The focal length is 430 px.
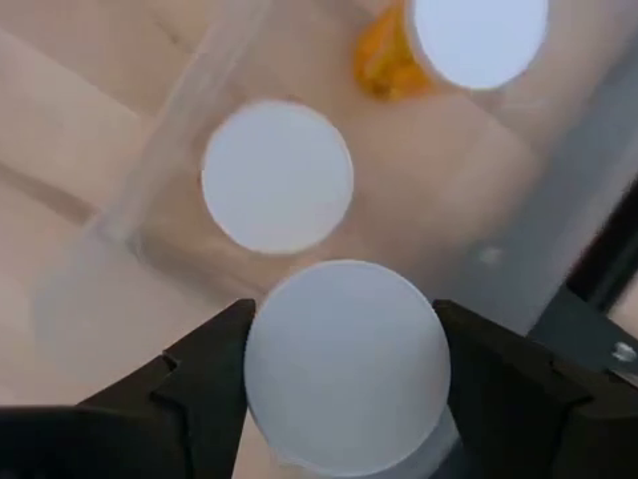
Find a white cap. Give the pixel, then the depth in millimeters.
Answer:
[346, 366], 84 millimeters

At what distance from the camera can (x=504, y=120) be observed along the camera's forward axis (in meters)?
0.216

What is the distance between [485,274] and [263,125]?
6.36 inches

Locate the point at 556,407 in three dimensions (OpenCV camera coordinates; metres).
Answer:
(0.034, 0.024, 0.062)

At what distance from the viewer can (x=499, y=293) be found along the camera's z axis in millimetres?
238

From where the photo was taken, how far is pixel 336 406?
83 millimetres

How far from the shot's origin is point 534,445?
67 mm

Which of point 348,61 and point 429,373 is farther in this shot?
point 348,61

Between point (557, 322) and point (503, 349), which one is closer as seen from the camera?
point (503, 349)

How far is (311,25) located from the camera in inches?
7.32

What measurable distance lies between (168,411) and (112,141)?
0.499 ft

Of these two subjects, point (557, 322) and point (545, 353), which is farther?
point (557, 322)

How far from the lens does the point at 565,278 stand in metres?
0.247

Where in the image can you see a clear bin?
(158,166)

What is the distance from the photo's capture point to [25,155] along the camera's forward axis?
0.564 ft

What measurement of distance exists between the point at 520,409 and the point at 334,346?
0.109 feet

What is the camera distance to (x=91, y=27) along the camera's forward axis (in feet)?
0.550

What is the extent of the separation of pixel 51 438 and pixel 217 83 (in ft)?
0.557

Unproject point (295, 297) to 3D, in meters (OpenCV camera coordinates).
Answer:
(-0.005, 0.011, 0.083)
